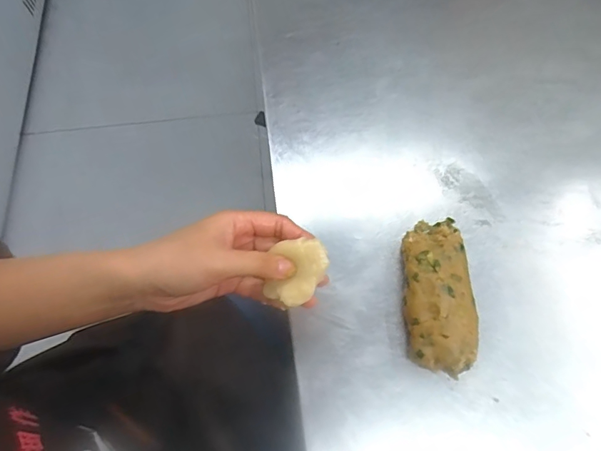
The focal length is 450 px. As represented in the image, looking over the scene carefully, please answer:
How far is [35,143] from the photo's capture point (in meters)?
1.353

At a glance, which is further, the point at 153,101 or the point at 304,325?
the point at 153,101

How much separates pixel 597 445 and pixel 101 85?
5.892ft

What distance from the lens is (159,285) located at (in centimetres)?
30.3

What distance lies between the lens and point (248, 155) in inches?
54.37

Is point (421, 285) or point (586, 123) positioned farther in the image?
point (586, 123)

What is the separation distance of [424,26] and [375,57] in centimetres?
7.2

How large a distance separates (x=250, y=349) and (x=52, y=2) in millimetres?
1577

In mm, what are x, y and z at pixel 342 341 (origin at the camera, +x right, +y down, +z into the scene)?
(35, 97, 374)

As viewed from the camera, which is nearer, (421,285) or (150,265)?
(150,265)

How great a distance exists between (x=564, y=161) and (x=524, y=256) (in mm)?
113

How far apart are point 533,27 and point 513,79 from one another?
0.267ft

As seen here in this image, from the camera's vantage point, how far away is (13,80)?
146.3 centimetres

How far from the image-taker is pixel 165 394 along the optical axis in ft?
1.472

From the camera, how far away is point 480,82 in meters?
0.473

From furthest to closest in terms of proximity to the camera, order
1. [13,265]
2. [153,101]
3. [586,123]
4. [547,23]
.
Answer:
[153,101]
[547,23]
[586,123]
[13,265]

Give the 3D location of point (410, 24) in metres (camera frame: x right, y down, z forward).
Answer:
(0.125, -0.229, 0.510)

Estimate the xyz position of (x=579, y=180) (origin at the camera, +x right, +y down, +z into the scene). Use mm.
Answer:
(267, -43, 428)

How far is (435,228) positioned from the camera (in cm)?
40.3

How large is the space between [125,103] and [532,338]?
170.6cm

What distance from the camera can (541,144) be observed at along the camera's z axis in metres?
0.445

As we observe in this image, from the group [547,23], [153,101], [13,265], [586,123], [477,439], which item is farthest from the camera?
[153,101]

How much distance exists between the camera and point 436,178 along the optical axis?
0.428 metres
